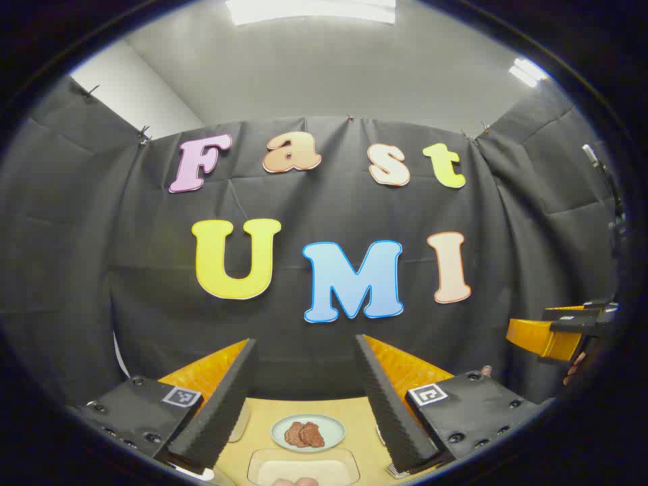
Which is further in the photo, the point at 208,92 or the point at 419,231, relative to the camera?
the point at 208,92

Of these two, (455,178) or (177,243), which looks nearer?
(177,243)

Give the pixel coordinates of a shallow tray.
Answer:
[302, 467]

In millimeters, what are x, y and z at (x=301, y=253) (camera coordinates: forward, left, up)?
(771, 81, -43)

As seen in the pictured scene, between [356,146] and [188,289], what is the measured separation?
3.254 feet

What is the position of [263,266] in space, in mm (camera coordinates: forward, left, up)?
(750, 217, -98)

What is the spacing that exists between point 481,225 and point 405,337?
0.595 m

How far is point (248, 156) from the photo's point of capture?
2.818ft

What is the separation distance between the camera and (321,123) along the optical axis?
2.993ft

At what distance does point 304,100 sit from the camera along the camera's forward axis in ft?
5.802

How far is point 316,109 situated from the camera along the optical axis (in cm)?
192.0

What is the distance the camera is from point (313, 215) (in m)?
0.803

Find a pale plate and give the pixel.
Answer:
(308, 433)

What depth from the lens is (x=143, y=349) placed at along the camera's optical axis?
1.967 feet

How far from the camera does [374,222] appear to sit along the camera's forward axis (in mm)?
805

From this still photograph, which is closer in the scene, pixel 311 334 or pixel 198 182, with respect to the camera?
pixel 311 334

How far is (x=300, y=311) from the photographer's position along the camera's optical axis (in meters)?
0.727

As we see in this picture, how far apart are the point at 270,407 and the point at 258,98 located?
267.7 cm

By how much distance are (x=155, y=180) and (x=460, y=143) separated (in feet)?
5.370
